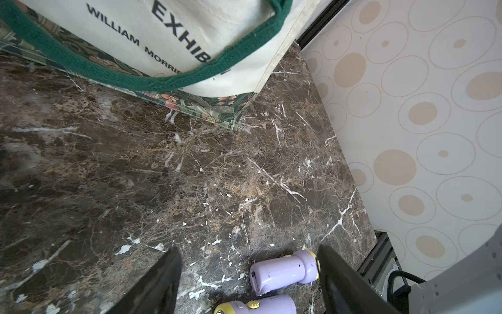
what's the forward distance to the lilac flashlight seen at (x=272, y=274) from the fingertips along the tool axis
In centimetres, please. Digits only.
9.2
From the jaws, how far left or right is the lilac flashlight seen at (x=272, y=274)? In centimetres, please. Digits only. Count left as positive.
-3.5
